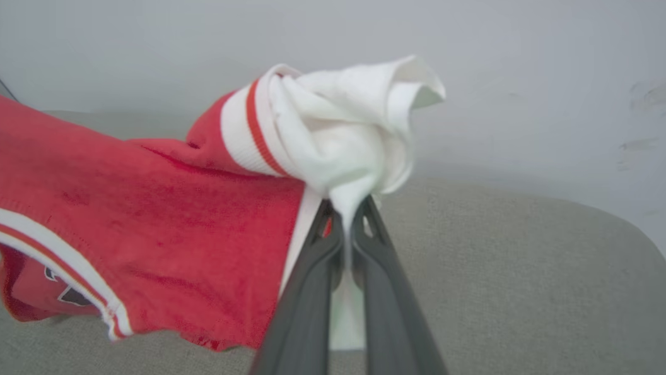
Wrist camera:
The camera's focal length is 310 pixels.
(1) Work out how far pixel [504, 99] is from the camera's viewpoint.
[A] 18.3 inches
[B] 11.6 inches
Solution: A
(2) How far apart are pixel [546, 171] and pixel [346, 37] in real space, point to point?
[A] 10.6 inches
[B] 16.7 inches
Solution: B
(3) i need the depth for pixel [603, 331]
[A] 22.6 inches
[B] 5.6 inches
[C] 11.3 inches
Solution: C
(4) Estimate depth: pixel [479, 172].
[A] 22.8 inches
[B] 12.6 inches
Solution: A
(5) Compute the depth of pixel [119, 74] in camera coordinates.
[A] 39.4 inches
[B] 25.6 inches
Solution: B
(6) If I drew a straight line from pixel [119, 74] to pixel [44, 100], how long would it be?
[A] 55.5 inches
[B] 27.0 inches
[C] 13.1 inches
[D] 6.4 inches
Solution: C
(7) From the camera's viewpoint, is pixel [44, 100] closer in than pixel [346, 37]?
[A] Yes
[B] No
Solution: B
